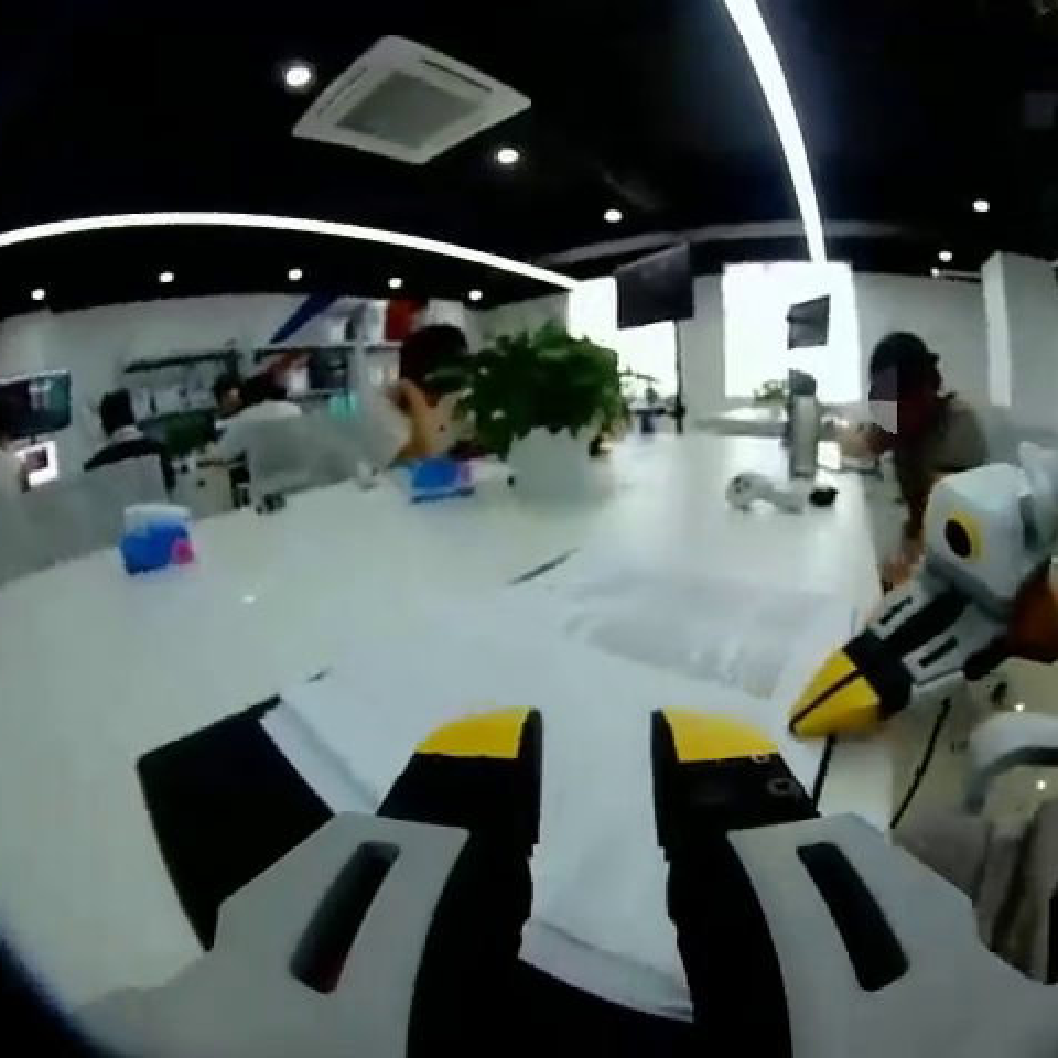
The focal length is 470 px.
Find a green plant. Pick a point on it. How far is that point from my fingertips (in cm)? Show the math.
Where the fingertips would meet: pixel (578, 696), depth ≈ 12.4 cm
Green plant: pixel (549, 380), depth ≈ 72.9 cm
Ahead = object depth - fingertip depth = 72.9 - 12.4 = 60.5 cm
Right of the fingertips ≈ -5.8 cm
Down from the fingertips ≈ -26.9 cm
Total distance = √(ahead² + right² + down²) = √(60.5² + (-5.8)² + (-26.9)²) = 66.5 cm
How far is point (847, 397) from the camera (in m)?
4.488
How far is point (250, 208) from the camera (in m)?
2.478
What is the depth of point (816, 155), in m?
2.561
